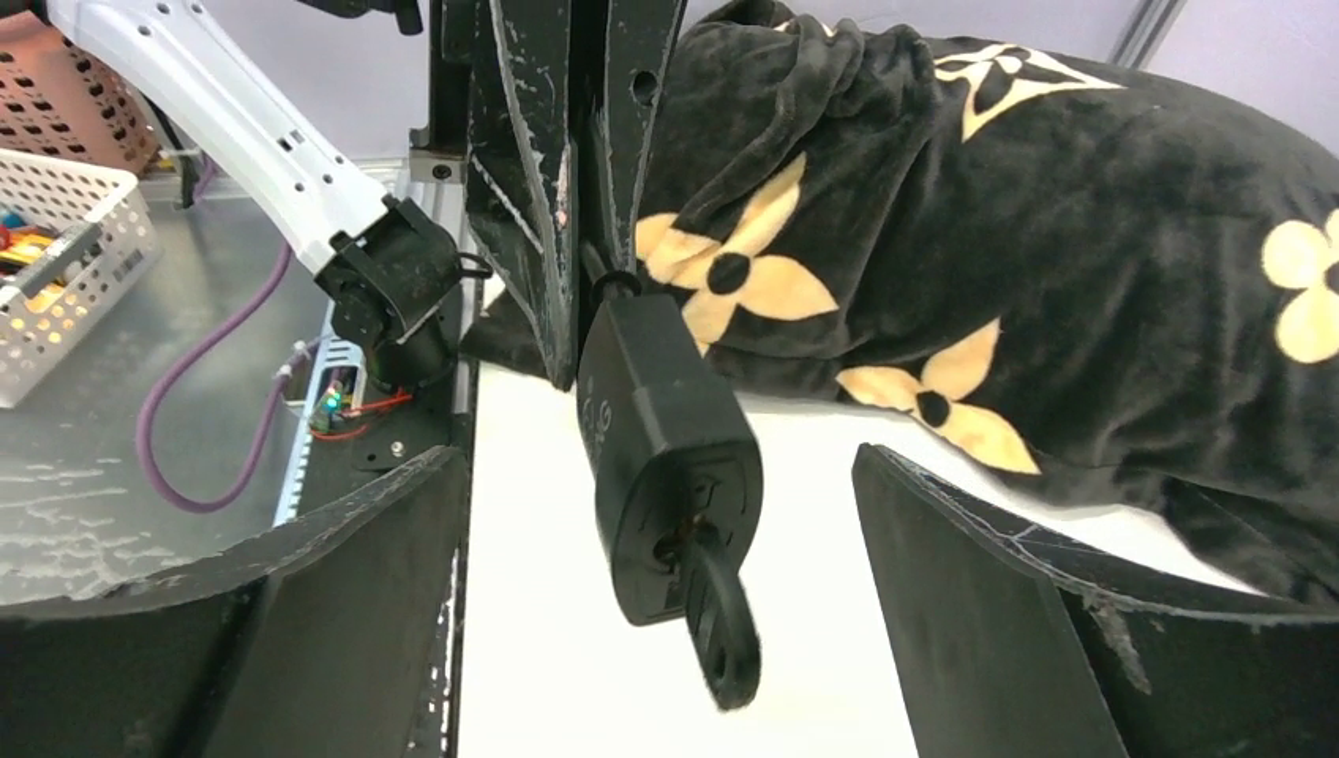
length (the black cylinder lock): 8 cm.
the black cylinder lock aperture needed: 3 cm.
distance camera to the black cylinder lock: 12 cm.
